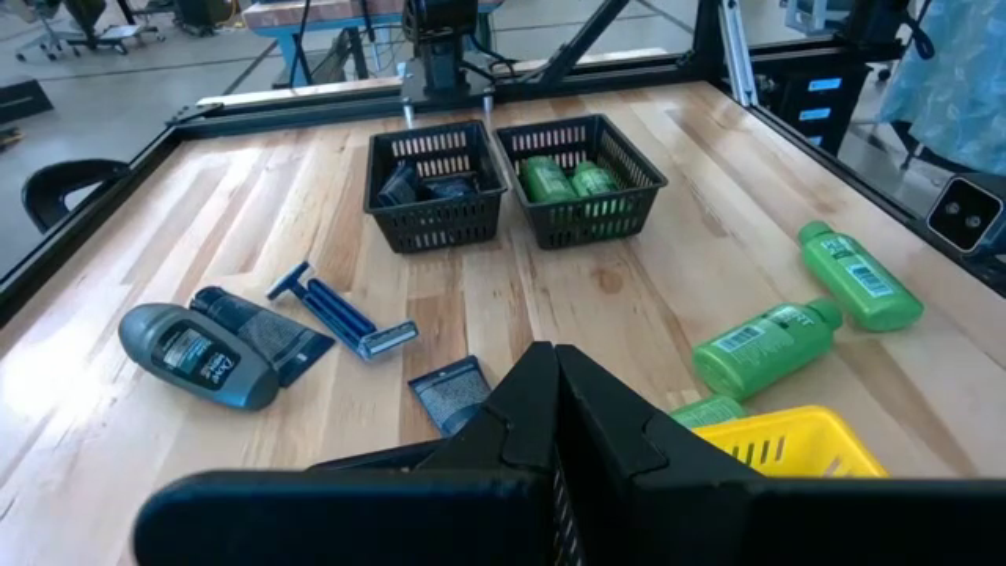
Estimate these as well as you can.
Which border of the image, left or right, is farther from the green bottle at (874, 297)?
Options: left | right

left

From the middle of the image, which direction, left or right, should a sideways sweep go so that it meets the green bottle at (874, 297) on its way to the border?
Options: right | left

right

